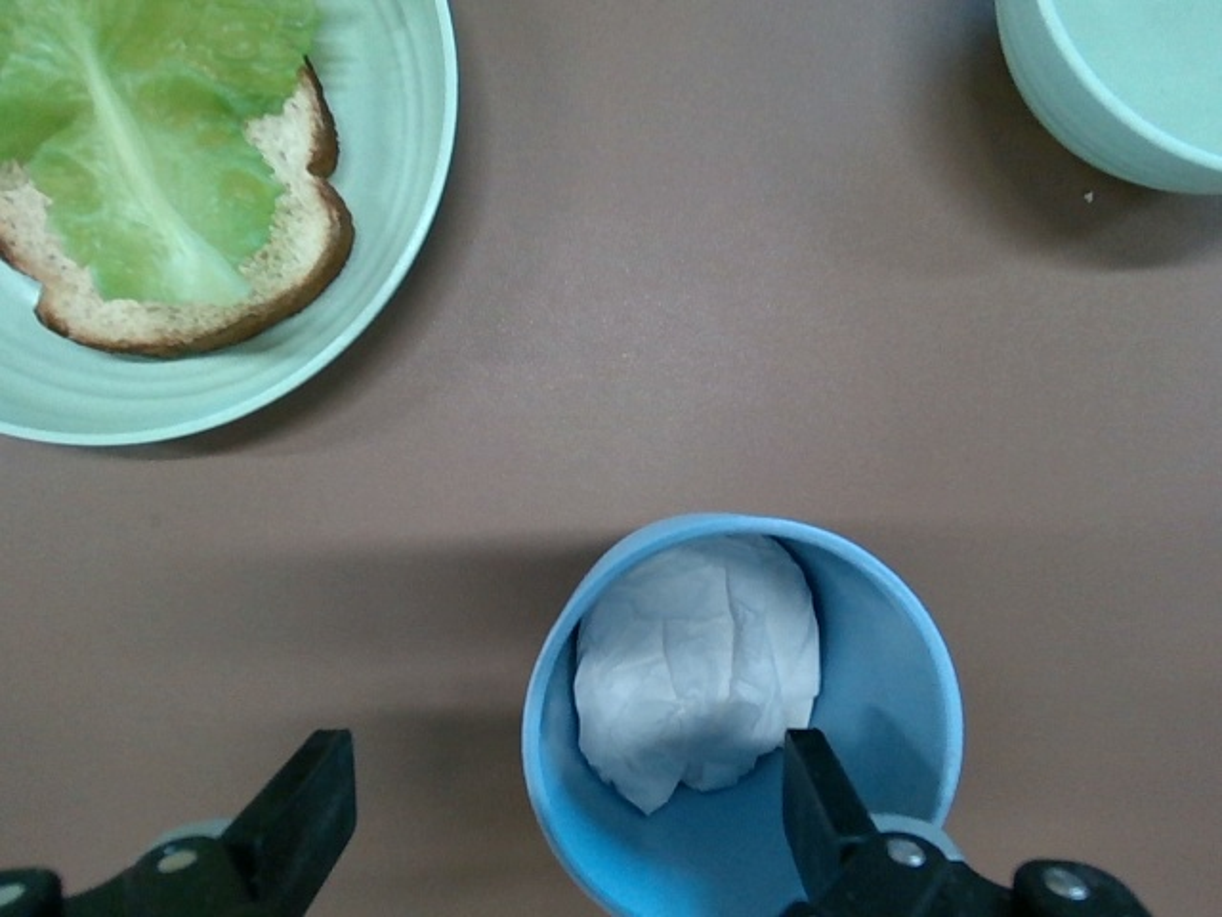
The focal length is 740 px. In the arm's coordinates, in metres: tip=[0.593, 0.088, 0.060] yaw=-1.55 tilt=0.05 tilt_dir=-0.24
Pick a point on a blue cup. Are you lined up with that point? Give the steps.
Blue cup: pixel (711, 854)
Where the gripper would land: (574, 719)
Offset right in the image: about 0.031 m
Offset up in the image: about -0.030 m
Image right, in the arm's axes = (cos(yaw), sin(yaw)) = (cos(-1.55), sin(-1.55)) = (0.021, -1.000)
Image up, in the arm's axes = (-sin(yaw), cos(yaw)) = (1.000, 0.021)
Move = offset right * image right + offset up * image up = 0.031 * (0.021, -1.000) + (-0.030) * (1.000, 0.021) = (-0.029, -0.032) m
New position = tip + move = (0.593, 0.088) + (-0.029, -0.032) = (0.564, 0.056) m
Length of the move = sqrt((-0.029)^2 + (-0.032)^2) = 0.043 m
Lined up (within 0.02 m)? 0.043 >= 0.02, so no
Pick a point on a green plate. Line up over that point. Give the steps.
Green plate: pixel (384, 58)
Where the gripper would land: (574, 719)
Offset right in the image: about -0.055 m
Offset up in the image: about 0.184 m
Image right, in the arm's axes = (cos(yaw), sin(yaw)) = (cos(-1.55), sin(-1.55)) = (0.021, -1.000)
Image up, in the arm's axes = (-sin(yaw), cos(yaw)) = (1.000, 0.021)
Move = offset right * image right + offset up * image up = -0.055 * (0.021, -1.000) + 0.184 * (1.000, 0.021) = (0.183, 0.059) m
New position = tip + move = (0.593, 0.088) + (0.183, 0.059) = (0.776, 0.147) m
Length of the move = sqrt(0.183^2 + 0.059^2) = 0.192 m
Already lined up (within 0.02 m)? 0.192 >= 0.02, so no
